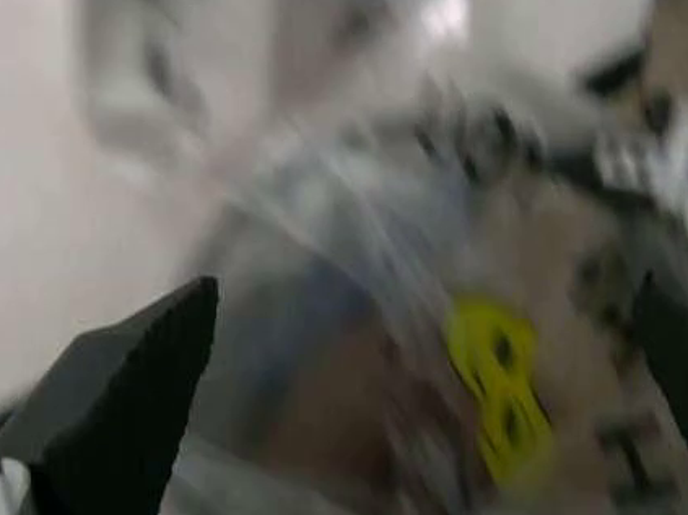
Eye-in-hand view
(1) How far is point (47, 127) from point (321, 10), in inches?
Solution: 8.4 inches
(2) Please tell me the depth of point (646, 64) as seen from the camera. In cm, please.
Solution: 69.0 centimeters
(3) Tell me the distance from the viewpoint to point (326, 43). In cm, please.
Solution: 42.9 centimeters
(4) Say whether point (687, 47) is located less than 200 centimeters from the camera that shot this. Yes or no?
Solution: Yes
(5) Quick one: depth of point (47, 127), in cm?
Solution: 40.5 centimeters
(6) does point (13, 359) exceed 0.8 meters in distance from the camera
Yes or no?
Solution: No
